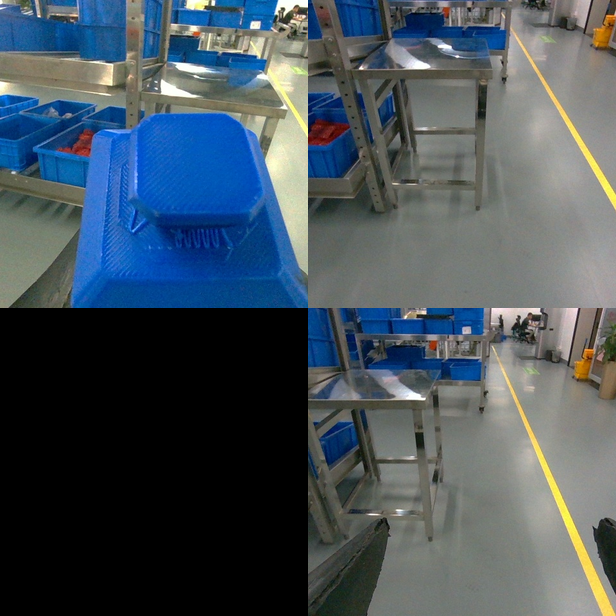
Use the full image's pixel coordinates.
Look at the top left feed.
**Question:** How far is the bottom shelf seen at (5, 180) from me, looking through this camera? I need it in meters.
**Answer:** 1.216

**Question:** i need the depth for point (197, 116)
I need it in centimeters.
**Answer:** 7.2

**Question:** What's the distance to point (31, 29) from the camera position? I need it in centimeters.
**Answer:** 116.7

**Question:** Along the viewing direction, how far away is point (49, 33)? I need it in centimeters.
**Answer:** 132.0

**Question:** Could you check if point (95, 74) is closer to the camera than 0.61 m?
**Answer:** No.

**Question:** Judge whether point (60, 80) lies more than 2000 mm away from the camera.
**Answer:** No.

